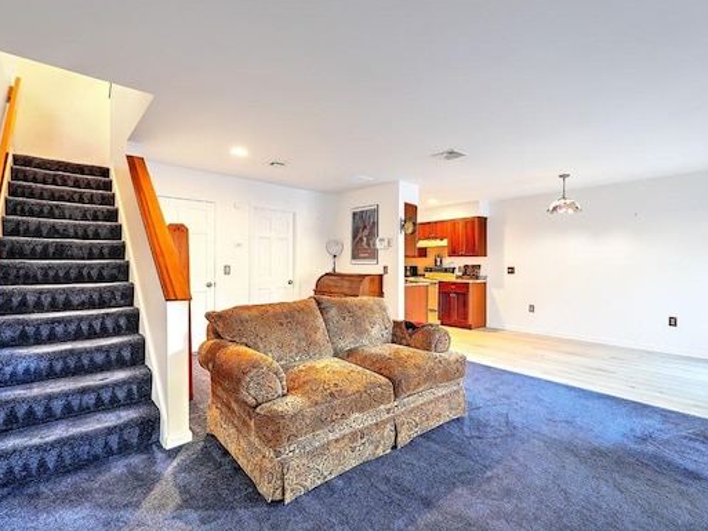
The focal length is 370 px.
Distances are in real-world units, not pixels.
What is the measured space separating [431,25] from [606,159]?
3.26 m

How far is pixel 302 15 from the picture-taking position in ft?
5.64

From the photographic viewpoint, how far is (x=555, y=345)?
17.5 ft

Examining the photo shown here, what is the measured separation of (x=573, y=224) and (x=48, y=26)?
20.8ft

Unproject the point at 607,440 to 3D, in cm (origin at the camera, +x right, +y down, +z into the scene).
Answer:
(173, 119, 252)

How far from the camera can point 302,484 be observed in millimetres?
1953

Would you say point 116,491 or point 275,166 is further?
point 275,166

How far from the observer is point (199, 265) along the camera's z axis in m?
4.81

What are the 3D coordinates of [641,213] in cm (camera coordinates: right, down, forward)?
(398, -73, 510)

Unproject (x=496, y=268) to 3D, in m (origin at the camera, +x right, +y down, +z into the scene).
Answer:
(2.62, 0.05, 6.80)

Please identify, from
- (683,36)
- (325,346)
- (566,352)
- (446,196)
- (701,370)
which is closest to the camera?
(683,36)

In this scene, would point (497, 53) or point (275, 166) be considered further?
point (275, 166)

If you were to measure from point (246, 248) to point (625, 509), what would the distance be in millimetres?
4671

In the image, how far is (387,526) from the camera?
5.69 ft

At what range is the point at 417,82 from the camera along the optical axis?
2.32m

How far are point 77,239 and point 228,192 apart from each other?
2020 millimetres

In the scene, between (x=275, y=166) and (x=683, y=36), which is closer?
(x=683, y=36)

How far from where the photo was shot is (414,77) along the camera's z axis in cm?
227

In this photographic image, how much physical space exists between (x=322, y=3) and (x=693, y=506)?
3016mm

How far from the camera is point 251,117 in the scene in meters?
2.97

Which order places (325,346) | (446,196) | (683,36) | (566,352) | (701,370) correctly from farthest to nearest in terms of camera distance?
(446,196) → (566,352) → (701,370) → (325,346) → (683,36)

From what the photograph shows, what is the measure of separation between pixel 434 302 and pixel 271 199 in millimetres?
3687

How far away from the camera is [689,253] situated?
4706 mm
